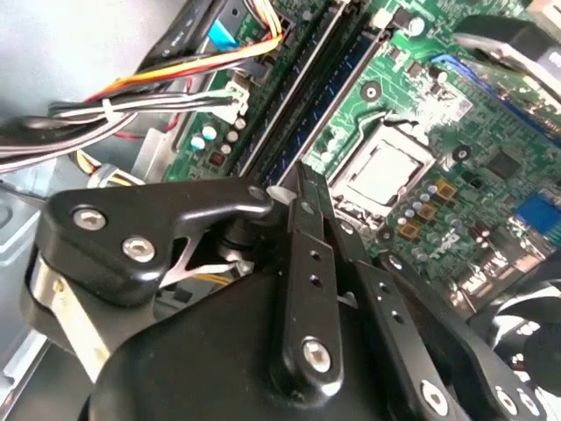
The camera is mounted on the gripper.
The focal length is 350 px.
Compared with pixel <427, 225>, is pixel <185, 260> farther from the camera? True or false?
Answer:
False.
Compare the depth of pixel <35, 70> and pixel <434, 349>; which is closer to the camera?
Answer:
Pixel <434, 349>.
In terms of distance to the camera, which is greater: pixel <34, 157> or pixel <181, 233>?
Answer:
Pixel <34, 157>.
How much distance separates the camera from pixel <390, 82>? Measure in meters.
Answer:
0.194 m.
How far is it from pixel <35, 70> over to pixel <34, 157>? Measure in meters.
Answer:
0.090 m.
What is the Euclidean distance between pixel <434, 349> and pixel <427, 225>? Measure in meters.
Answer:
0.165 m.
